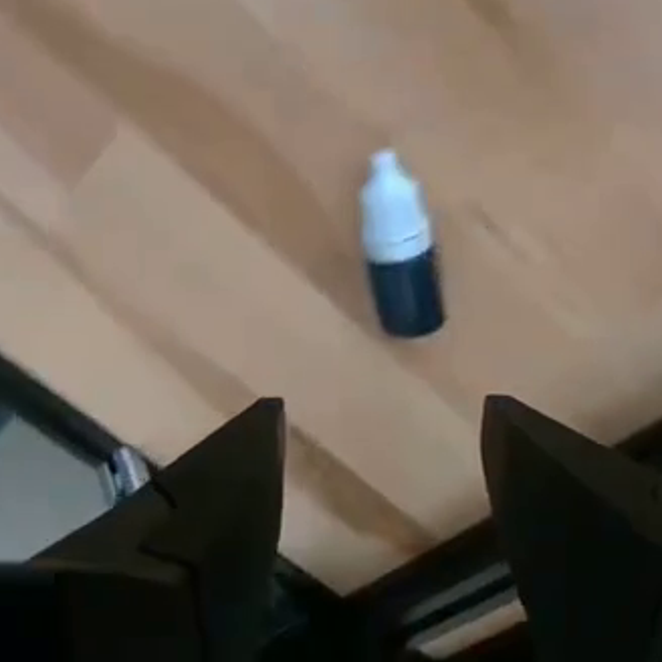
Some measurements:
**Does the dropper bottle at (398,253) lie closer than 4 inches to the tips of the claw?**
Yes.

